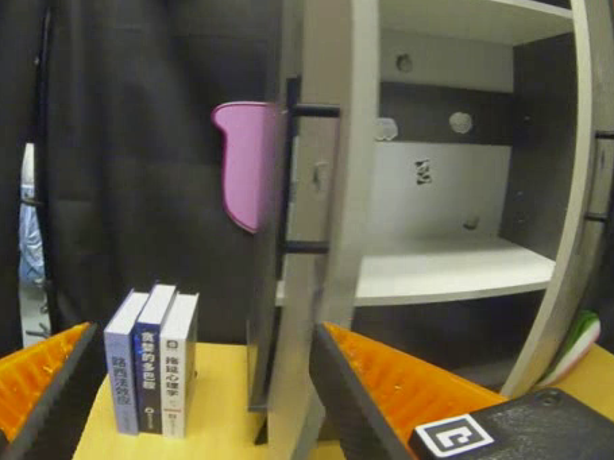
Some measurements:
which nearer the point at column 445, row 413 or the point at column 539, row 186: point at column 445, row 413
farther of the point at column 43, row 355 and the point at column 124, row 441: point at column 124, row 441
the point at column 57, row 177 depth estimate (millimetres): 697
estimated depth of the point at column 479, row 265 (millimetres): 678
the point at column 448, row 89 depth from viewpoint (millimetres): 749
